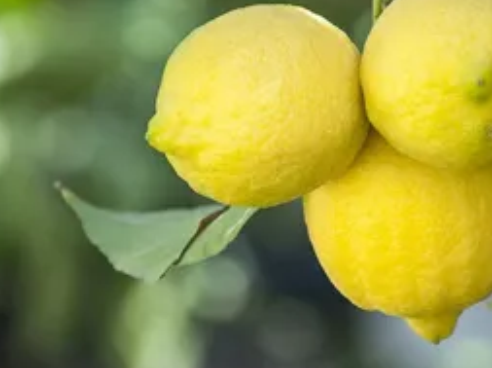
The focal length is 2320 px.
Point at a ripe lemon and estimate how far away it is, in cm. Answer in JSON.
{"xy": [261, 106], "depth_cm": 66.8}
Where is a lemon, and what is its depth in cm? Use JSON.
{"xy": [419, 234], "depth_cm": 68.4}
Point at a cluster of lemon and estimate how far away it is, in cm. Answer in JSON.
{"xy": [372, 137], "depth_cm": 70.5}
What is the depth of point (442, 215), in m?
0.684
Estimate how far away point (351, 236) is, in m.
0.695
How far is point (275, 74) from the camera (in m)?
0.666
